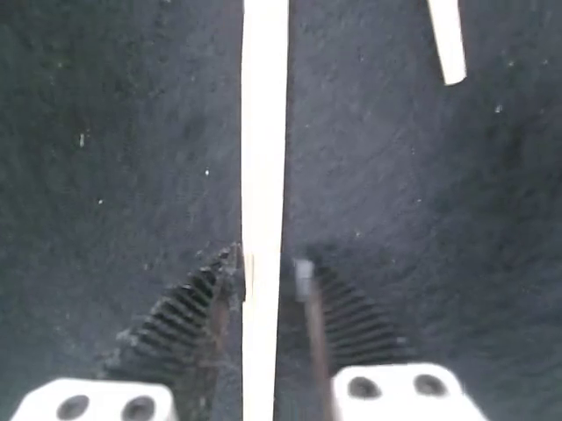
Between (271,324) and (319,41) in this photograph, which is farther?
(271,324)

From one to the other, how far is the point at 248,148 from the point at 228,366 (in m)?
0.077

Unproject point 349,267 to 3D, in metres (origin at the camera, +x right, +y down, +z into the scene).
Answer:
(0.024, 0.021, 0.131)

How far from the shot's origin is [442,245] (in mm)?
129

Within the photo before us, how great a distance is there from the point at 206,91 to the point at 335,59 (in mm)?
36

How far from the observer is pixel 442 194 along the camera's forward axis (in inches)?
4.80

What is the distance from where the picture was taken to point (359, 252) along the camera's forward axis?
12.9 centimetres

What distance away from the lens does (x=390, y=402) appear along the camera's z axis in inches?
2.88

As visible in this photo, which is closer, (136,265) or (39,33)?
(39,33)

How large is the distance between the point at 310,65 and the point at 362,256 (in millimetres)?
62

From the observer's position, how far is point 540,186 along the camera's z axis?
4.78 inches

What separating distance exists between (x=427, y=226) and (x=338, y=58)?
0.193 feet

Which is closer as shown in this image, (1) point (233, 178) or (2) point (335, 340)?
(2) point (335, 340)

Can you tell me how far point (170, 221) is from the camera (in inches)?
4.85

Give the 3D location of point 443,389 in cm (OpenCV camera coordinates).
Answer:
(3.1, 3.5, 7.5)

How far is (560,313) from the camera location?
0.140 m

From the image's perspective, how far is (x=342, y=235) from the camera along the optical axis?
12.6 cm

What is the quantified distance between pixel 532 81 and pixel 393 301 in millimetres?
78

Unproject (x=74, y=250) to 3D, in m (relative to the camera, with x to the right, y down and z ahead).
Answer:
(-0.064, 0.014, 0.126)

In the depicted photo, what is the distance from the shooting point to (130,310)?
13.5cm

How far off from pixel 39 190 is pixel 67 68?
0.122 ft
